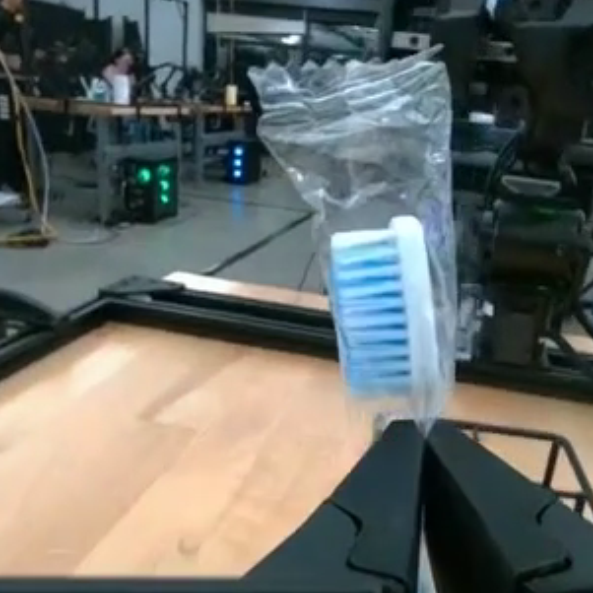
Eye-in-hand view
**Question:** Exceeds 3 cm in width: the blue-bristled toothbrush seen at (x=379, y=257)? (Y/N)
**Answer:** N

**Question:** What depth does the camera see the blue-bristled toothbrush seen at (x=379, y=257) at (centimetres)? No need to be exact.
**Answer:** around 11 cm

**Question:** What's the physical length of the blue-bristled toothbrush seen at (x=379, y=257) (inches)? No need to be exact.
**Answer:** around 1 in

